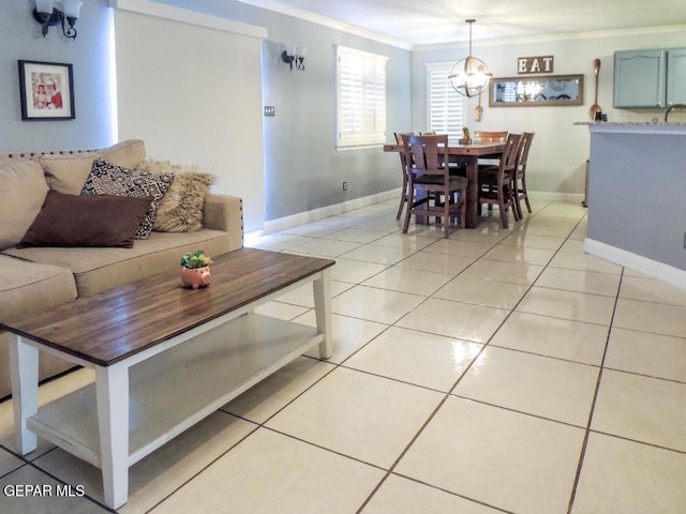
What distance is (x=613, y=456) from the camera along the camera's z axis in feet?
5.81

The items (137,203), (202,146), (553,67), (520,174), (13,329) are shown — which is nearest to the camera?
(13,329)

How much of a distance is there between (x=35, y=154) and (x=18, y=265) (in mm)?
1193

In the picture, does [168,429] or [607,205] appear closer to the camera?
[168,429]

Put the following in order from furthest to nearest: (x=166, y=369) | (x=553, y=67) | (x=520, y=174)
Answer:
(x=553, y=67)
(x=520, y=174)
(x=166, y=369)

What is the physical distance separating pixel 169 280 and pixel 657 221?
3.21 metres

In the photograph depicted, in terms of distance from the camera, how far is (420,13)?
5.85 meters

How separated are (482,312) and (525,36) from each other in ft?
18.1

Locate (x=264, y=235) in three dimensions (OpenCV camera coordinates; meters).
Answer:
(-0.78, -0.22, 5.47)

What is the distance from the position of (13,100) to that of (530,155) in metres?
6.35

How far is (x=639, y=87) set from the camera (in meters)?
6.53

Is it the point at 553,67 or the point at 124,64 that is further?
the point at 553,67

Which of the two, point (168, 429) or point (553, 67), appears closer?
point (168, 429)

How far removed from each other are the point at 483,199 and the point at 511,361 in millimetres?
3465

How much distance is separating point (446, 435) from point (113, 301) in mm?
1279

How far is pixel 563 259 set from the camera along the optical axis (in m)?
4.30

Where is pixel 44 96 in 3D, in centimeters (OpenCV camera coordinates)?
(-186, -100, 342)

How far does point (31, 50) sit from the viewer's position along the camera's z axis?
3.34m

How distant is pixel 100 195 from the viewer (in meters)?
2.89

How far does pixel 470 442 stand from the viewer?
186cm

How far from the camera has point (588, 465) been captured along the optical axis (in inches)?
68.1

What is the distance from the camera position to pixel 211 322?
6.01 feet

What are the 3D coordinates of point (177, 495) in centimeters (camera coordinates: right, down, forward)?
(-49, 71, 163)
